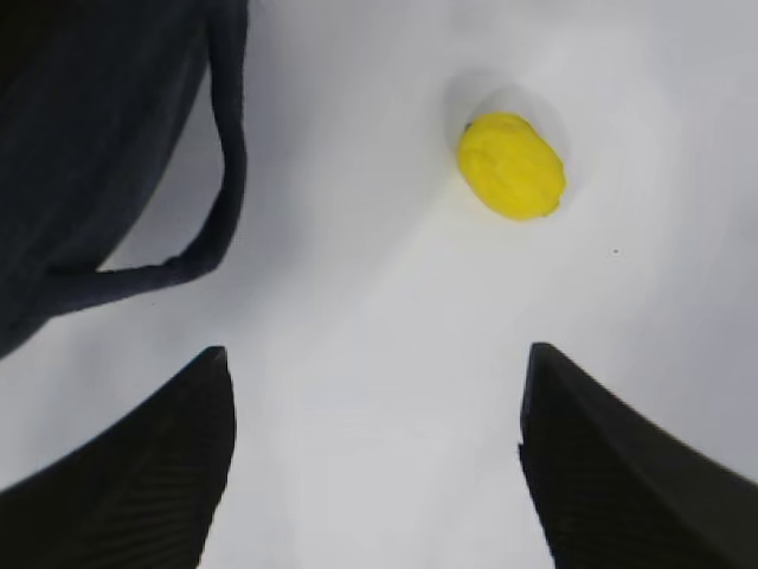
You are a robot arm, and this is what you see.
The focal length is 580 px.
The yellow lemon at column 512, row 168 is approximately 0.045 m in width.
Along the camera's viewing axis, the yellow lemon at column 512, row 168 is 0.310 m out.
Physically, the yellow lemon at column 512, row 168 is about 0.064 m in length.
